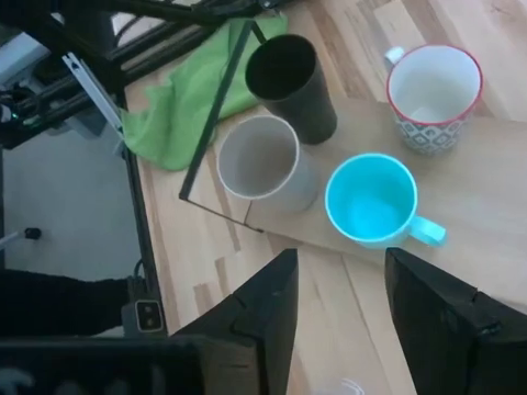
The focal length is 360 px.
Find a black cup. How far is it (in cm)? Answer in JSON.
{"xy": [286, 80], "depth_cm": 40.4}
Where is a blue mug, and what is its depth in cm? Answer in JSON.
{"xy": [370, 188], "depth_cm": 39.9}
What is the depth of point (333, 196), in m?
0.36
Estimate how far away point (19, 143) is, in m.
0.71
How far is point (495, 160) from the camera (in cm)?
39.6
